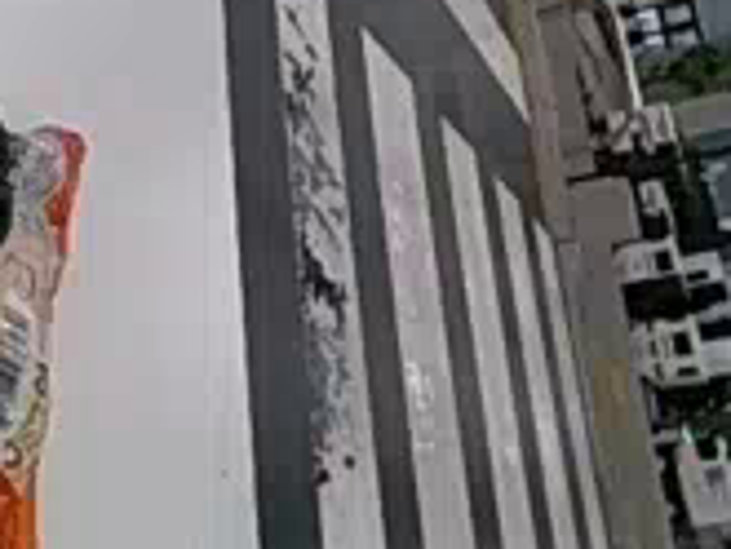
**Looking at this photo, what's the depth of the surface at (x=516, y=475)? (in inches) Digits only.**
170.3

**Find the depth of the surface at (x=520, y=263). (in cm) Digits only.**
539.6

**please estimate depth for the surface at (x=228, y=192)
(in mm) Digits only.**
587

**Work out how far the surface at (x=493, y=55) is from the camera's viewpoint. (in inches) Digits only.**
235.2

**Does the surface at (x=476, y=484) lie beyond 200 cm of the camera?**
yes

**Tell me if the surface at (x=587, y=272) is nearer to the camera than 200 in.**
no

